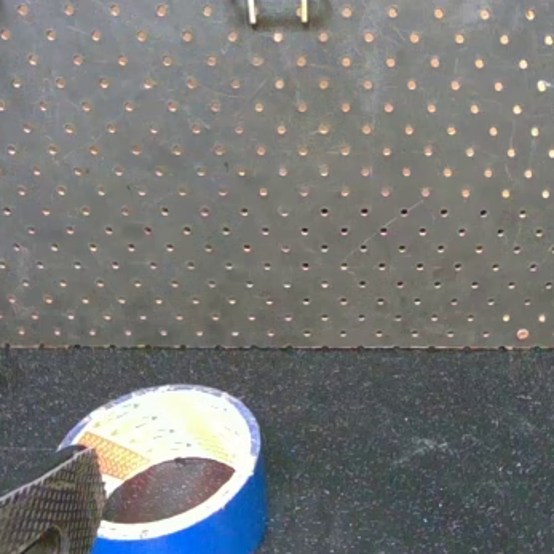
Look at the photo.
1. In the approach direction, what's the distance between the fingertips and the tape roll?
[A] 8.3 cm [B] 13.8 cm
B
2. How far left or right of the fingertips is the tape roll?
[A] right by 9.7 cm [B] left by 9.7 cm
B
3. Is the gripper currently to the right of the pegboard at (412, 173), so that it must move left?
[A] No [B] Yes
A
